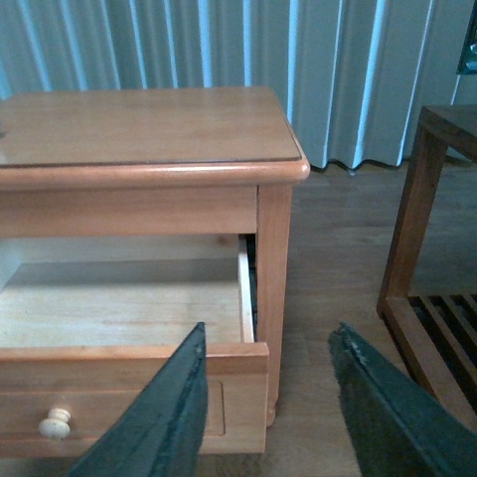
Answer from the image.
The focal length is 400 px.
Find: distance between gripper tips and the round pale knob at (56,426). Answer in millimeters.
308 mm.

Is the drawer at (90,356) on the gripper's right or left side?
Left.

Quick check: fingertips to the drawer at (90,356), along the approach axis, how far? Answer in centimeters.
15.0 cm.

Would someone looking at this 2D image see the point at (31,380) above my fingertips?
No.

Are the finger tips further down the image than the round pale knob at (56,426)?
No.

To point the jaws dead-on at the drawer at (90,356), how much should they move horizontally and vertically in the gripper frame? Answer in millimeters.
Left by 120 mm, down by 165 mm.

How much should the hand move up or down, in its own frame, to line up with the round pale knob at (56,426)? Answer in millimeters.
Down by 230 mm.

